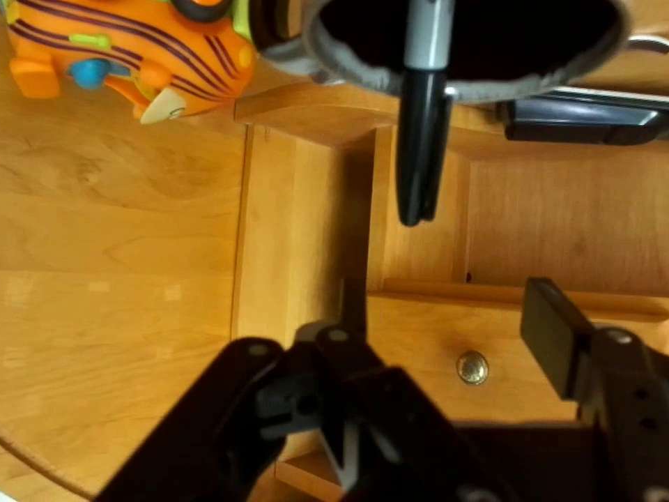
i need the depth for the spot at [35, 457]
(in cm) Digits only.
33.6
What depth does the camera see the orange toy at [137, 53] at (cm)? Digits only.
22.7
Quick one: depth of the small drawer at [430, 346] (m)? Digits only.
0.352
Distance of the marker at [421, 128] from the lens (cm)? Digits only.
13.8
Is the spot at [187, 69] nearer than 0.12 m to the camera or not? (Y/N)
N
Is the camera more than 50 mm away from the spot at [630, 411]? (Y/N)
Y
